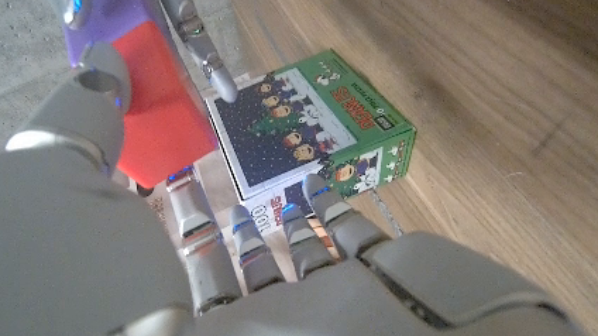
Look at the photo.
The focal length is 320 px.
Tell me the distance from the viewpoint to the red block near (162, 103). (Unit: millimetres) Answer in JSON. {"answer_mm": 117}
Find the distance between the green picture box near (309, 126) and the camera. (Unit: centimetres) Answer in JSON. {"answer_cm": 29.1}
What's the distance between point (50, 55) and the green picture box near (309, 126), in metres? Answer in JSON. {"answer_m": 0.756}
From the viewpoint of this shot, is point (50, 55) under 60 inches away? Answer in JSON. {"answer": true}
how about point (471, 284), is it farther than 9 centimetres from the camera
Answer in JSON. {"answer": false}
